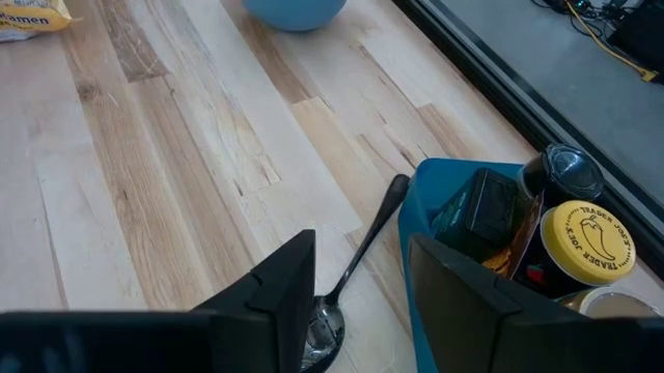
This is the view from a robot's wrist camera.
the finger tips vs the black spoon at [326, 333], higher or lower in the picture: higher
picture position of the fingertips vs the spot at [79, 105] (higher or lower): lower
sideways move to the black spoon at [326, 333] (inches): left 0.6
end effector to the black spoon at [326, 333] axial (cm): 8.2
